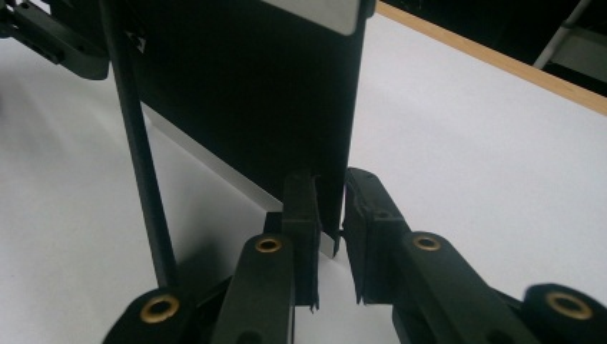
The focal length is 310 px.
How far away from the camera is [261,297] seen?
54 mm

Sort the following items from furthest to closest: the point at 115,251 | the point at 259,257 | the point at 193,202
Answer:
the point at 193,202
the point at 115,251
the point at 259,257

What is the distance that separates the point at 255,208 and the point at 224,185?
0.026 meters

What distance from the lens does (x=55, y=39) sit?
5.93 inches

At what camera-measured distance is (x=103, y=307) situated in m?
0.137

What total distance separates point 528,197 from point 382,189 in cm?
17.6

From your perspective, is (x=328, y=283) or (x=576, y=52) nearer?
(x=328, y=283)

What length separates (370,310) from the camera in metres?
0.148

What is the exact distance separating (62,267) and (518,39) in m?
1.611

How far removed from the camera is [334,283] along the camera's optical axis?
155 mm

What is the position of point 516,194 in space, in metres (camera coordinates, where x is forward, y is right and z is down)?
(0.208, 0.144, 0.015)

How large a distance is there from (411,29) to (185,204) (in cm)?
33.9

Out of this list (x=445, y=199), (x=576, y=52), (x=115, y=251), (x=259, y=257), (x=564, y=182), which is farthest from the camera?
(x=576, y=52)

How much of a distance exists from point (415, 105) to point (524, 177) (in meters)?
0.098

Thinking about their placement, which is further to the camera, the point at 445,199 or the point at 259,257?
the point at 445,199

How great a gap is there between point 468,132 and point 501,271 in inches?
4.71

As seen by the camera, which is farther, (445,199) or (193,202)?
(445,199)

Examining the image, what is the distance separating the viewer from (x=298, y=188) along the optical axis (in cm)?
8.9

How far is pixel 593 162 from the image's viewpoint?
0.239 m

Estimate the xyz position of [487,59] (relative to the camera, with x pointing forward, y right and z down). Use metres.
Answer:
(0.371, 0.221, -0.135)

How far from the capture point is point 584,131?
26.5 centimetres

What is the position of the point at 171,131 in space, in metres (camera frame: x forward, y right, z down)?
(0.205, -0.087, -0.027)

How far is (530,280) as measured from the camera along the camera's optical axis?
167 millimetres
